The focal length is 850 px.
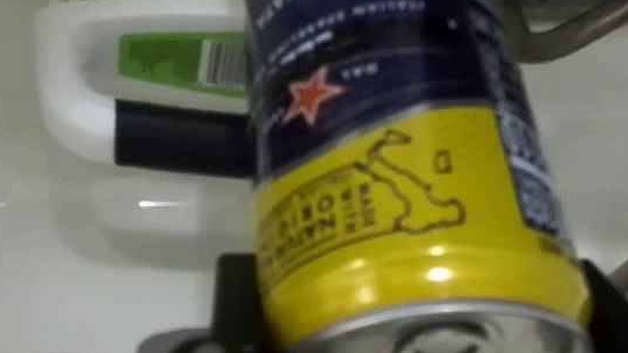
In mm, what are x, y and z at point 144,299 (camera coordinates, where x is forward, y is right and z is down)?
(300, -61, 44)

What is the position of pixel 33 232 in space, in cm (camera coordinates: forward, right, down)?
(30.0, -10.2, 2.0)

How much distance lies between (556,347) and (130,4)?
16.0cm

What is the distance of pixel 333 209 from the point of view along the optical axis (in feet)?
0.467

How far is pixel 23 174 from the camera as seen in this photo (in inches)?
11.96

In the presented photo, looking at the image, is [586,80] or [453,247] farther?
[586,80]

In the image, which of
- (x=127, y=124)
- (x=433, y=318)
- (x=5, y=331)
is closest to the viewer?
(x=433, y=318)

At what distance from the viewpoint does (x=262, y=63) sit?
17.5 cm

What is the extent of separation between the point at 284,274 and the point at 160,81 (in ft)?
0.421

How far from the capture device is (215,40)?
9.95 inches

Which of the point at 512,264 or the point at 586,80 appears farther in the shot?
the point at 586,80

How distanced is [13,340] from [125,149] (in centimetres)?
10.6

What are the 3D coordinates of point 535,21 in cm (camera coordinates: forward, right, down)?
(29.2, 7.3, -5.1)

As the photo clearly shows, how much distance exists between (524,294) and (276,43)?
0.234 feet

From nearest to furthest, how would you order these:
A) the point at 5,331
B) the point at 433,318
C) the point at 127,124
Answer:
the point at 433,318 → the point at 127,124 → the point at 5,331

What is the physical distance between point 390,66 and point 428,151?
20 millimetres

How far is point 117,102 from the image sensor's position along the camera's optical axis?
8.88 inches

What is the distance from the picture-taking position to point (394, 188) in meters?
0.140

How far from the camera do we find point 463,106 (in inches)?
5.93

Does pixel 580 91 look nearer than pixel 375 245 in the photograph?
No

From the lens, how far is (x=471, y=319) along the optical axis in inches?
5.19

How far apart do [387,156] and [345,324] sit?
30 mm

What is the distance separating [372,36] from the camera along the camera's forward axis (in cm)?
16.0
